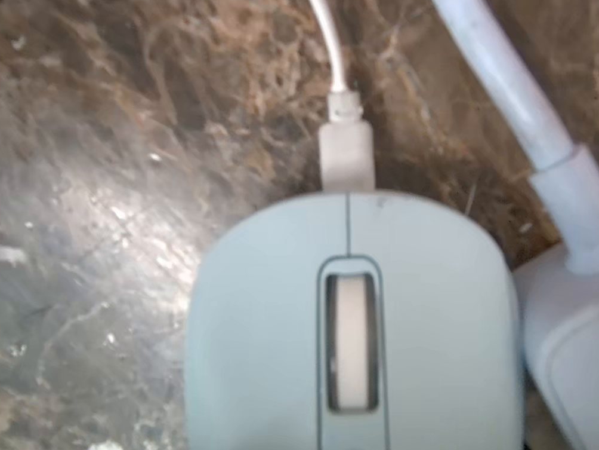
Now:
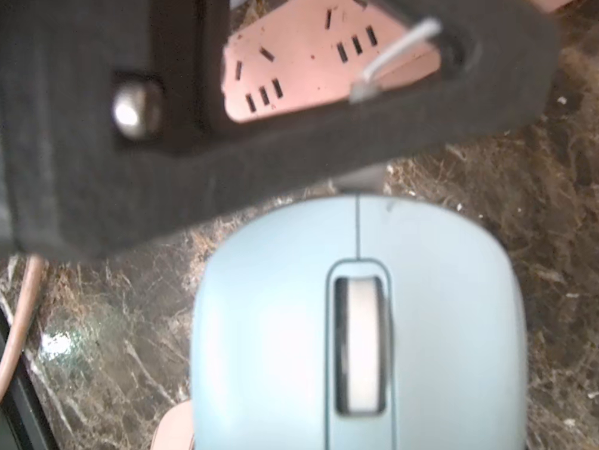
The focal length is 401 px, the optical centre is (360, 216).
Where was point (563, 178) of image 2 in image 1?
[154, 123]
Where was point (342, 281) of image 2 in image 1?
moved
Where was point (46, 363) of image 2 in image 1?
out of view
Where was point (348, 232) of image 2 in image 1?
moved
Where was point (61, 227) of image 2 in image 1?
moved
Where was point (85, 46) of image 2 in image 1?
out of view
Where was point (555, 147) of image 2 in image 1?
[122, 60]
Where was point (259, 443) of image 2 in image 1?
moved
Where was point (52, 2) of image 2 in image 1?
out of view
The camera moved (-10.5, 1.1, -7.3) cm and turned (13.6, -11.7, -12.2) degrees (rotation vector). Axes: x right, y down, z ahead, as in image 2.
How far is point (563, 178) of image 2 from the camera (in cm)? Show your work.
Match in image 1: (154, 123)
Lens distortion: small, but non-square pixels can throw off triangulation
Depth: about 16.4 cm
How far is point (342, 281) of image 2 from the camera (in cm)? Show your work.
Match in image 1: it moved, so can't triangulate
Depth: about 6.7 cm
